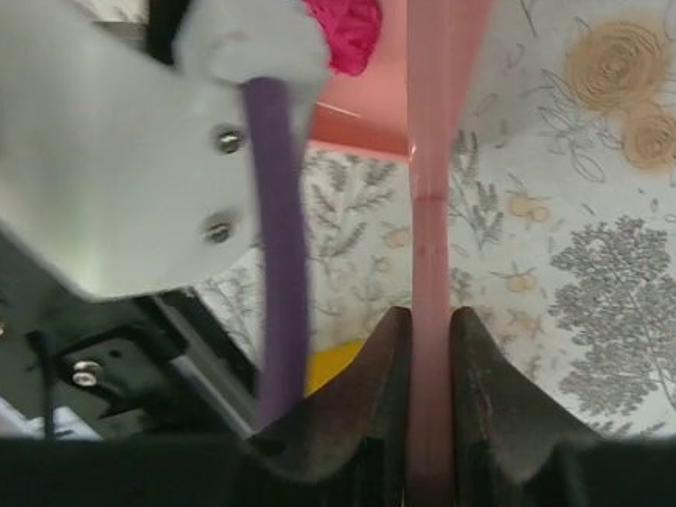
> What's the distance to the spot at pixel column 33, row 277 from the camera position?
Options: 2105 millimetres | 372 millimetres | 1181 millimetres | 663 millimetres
372 millimetres
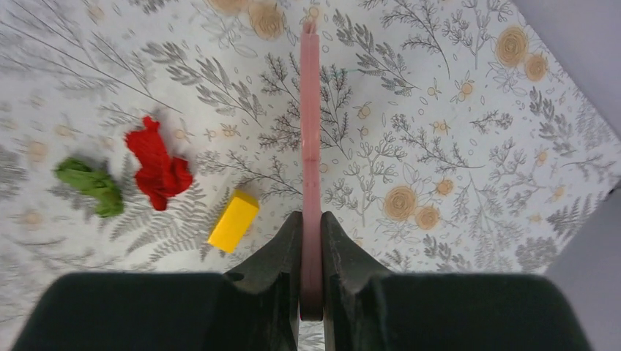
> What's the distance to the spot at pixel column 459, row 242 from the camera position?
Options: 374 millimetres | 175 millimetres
374 millimetres
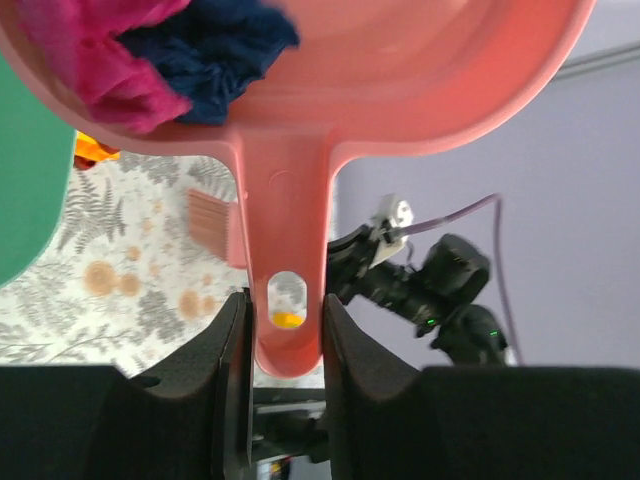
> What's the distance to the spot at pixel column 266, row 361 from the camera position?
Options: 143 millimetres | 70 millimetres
143 millimetres
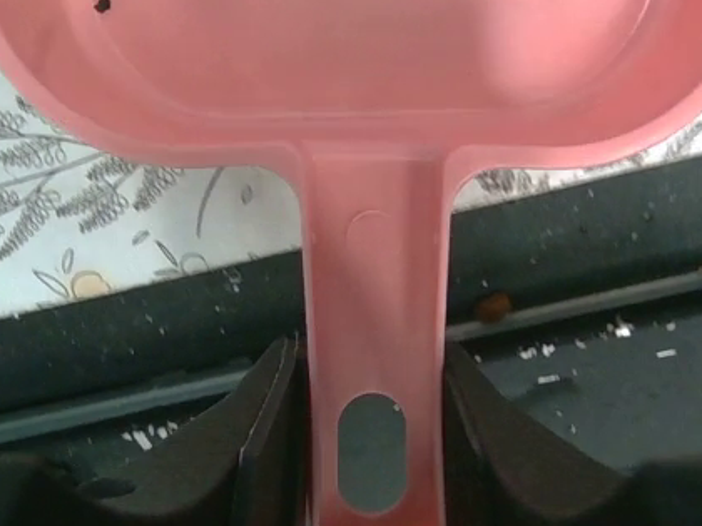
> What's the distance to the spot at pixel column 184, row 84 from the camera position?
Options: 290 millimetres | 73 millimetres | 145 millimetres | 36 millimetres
145 millimetres
